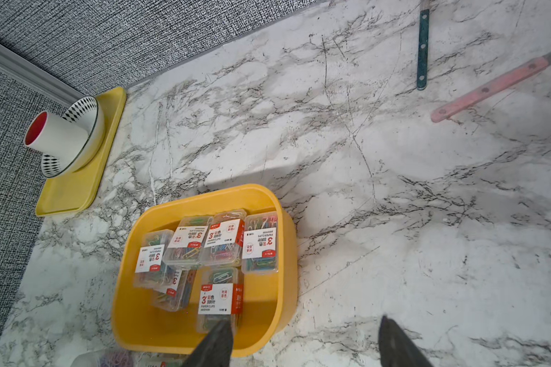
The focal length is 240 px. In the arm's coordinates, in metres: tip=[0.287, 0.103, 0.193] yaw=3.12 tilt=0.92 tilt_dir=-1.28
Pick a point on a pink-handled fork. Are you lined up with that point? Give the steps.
Pink-handled fork: at (492, 86)
Where the gripper would land if it went straight down: (371, 319)
Offset right in the picture ≈ 0.155 m
Offset up in the picture ≈ 0.224 m
Picture right, in the arm's axes = (cos(yaw), sin(yaw)) = (cos(3.12), sin(3.12)) = (-1.000, 0.022)
Picture up, in the arm's axes = (-sin(yaw), cos(yaw)) = (-0.022, -1.000)
Move = offset right × picture right + offset up × picture up = 0.155 × (-1.000, 0.022) + 0.224 × (-0.022, -1.000) = (-0.160, -0.221) m
New position = tip + move = (0.287, 0.103) + (-0.160, -0.221) = (0.127, -0.118) m
Distance to move = √((-0.160)² + (-0.221)²) = 0.273 m
Lined up (within 0.02 m)? 0.273 ≥ 0.02, so no
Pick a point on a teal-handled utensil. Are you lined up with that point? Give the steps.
Teal-handled utensil: at (422, 49)
Where the gripper would land if it went straight down: (371, 319)
Offset right in the picture ≈ 0.097 m
Offset up in the picture ≈ 0.305 m
Picture right, in the arm's axes = (cos(yaw), sin(yaw)) = (cos(3.12), sin(3.12)) = (-1.000, 0.022)
Picture up, in the arm's axes = (-sin(yaw), cos(yaw)) = (-0.022, -1.000)
Move = offset right × picture right + offset up × picture up = 0.097 × (-1.000, 0.022) + 0.305 × (-0.022, -1.000) = (-0.104, -0.303) m
New position = tip + move = (0.287, 0.103) + (-0.104, -0.303) = (0.183, -0.200) m
Distance to move = √((-0.104)² + (-0.303)²) = 0.320 m
Lined up (within 0.02 m)? 0.320 ≥ 0.02, so no
